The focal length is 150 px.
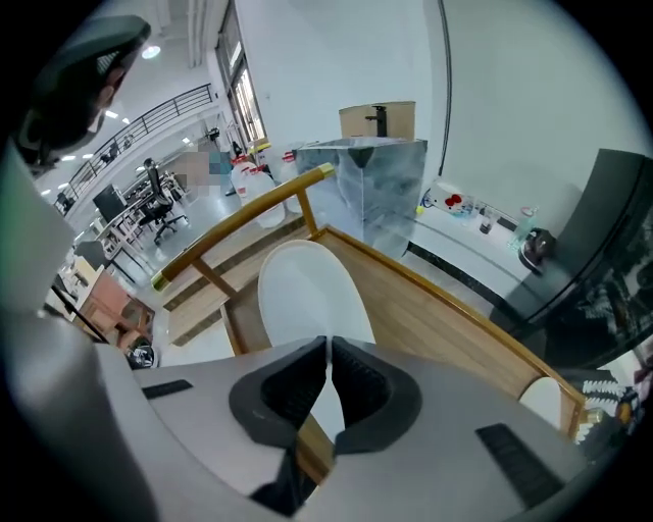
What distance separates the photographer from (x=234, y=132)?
3412 millimetres

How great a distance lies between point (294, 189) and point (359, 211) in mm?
378

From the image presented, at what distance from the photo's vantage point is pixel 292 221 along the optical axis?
4.665 feet

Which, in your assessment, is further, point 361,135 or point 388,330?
point 361,135

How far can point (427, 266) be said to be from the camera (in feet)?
3.50

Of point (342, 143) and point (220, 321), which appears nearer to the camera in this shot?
point (342, 143)

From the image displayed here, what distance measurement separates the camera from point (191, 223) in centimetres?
186.6

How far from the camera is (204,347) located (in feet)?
2.86

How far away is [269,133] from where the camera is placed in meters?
1.85

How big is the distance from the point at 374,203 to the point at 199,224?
235.3 centimetres

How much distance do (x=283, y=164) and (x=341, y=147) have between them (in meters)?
0.95

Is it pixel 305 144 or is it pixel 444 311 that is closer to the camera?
pixel 444 311

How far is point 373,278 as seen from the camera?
26.3 cm

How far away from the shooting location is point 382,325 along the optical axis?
0.21m

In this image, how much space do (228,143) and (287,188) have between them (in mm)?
5975

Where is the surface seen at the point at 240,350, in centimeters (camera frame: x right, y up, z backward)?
(-14.3, -14.0, -20.7)

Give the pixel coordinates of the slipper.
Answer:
(306, 292)

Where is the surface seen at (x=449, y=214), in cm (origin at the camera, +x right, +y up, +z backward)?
(76.6, 31.0, -81.0)
